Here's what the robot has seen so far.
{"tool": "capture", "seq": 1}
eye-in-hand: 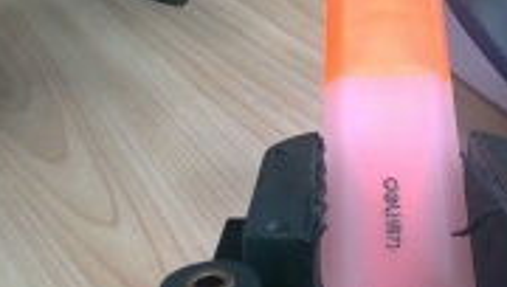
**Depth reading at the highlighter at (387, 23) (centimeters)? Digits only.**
9.7

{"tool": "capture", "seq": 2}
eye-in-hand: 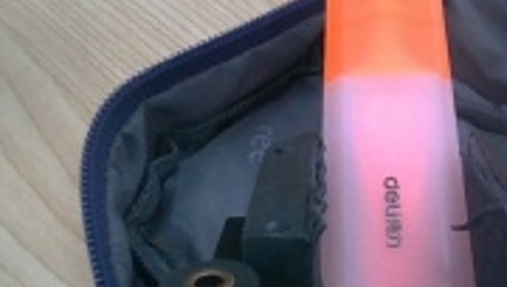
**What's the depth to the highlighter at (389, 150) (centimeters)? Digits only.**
8.7

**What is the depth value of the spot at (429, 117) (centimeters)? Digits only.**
8.9

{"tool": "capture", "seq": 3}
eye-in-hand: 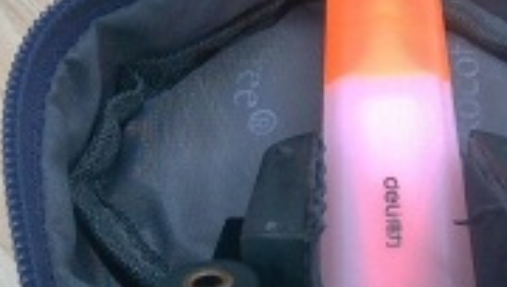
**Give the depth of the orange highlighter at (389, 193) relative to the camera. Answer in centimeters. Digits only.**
8.5

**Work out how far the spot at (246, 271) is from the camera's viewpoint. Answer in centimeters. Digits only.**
7.1

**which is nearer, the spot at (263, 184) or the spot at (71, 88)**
spot at (263, 184)

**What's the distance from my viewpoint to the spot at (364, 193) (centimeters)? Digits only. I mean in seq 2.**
8.5

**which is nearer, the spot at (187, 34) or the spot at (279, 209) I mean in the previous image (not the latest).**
spot at (279, 209)

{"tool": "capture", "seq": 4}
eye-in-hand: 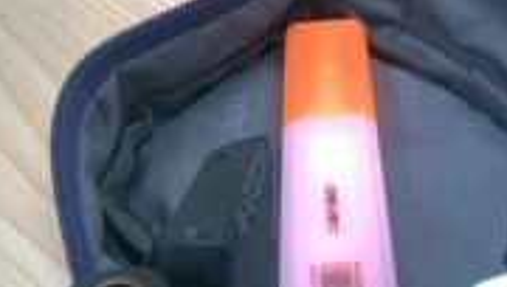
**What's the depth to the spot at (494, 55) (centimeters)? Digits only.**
16.9

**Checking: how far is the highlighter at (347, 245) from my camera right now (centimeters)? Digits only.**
12.8

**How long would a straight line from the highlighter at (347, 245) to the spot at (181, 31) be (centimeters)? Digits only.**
7.3

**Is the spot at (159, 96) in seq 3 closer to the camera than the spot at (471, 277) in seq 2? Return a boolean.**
False

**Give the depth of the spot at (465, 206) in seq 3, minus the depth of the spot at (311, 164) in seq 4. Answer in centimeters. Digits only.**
-5.8

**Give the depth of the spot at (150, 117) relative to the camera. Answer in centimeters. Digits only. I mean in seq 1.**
23.6

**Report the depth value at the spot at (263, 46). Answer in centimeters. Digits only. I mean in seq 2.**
16.6

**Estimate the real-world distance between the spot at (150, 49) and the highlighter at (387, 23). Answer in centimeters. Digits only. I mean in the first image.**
18.0

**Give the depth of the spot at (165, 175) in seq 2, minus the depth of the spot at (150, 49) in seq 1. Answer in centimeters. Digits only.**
-9.5

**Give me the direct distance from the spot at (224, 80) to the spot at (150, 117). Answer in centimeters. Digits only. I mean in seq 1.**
3.1

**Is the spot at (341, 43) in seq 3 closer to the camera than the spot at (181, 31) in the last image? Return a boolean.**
True

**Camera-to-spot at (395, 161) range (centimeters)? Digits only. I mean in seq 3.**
8.7

